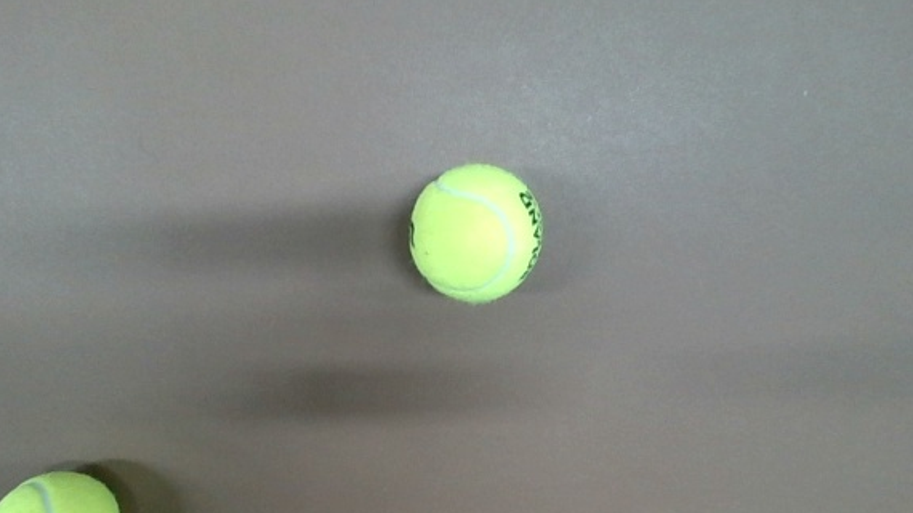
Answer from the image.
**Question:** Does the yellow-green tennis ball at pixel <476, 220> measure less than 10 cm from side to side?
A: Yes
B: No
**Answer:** A

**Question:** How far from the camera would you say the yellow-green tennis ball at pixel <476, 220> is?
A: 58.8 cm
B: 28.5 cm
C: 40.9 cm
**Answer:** B

